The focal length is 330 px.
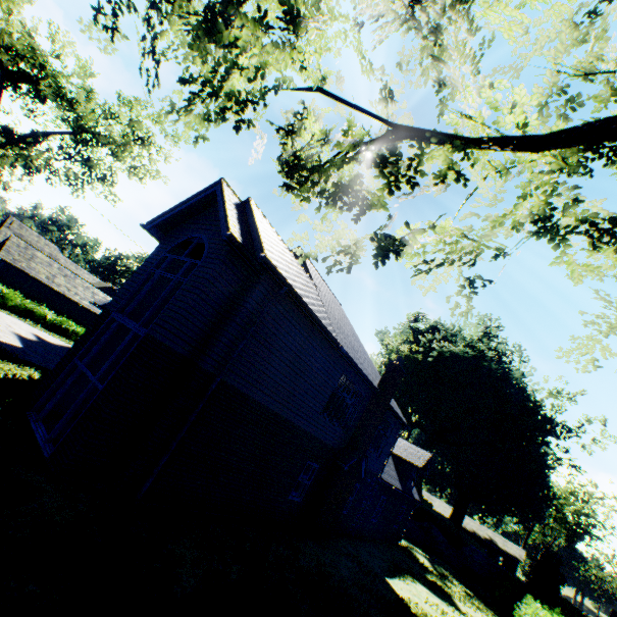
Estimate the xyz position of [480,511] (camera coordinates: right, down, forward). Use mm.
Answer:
(32788, 38619, 60751)

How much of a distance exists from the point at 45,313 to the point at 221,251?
2904 centimetres

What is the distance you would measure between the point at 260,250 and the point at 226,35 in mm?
7156

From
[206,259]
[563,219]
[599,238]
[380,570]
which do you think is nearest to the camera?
[599,238]

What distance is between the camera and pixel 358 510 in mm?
18083

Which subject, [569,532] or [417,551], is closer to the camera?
[417,551]

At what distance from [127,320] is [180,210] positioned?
4.12 metres

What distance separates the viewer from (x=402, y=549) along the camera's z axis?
75.5 feet

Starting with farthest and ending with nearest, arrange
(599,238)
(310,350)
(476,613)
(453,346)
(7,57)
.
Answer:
(453,346)
(7,57)
(476,613)
(310,350)
(599,238)

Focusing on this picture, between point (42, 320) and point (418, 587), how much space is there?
34.6 meters

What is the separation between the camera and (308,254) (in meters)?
3.98

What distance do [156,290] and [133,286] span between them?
1.06 meters

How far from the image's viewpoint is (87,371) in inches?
358

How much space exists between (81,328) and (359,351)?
2875cm

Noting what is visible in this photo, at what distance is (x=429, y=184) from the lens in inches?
148

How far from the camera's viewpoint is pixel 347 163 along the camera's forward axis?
2.00m

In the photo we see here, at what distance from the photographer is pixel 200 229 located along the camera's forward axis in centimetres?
1081

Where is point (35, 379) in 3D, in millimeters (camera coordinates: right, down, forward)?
(-10389, 2728, 12513)

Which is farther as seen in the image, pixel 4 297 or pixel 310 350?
pixel 4 297

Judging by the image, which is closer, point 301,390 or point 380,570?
point 301,390

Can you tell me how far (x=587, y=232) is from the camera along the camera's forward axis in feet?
8.52

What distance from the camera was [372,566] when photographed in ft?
48.5

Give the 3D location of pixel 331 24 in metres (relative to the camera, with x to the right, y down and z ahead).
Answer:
(0.21, -2.53, 2.97)
